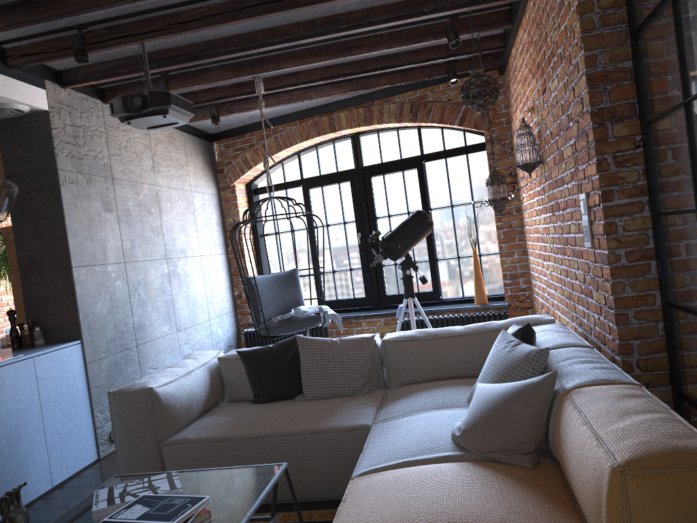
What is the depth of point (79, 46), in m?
3.53
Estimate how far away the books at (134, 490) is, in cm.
223.8
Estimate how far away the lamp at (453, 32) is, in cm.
420.5
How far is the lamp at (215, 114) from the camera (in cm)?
563.1
